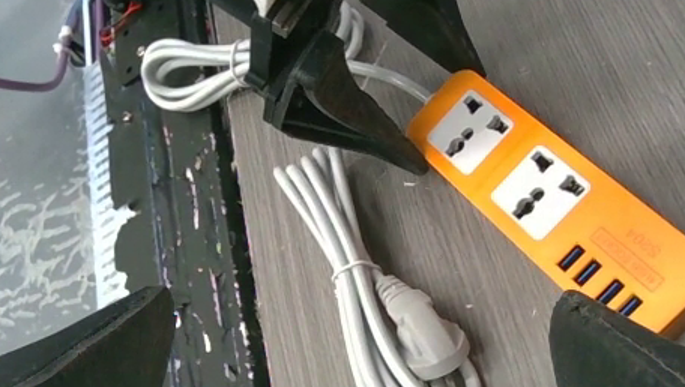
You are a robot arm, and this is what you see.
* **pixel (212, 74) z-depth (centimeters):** 49
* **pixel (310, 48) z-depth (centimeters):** 26
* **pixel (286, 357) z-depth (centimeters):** 37
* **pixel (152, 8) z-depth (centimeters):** 54
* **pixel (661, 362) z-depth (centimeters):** 9
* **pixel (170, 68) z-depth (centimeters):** 48
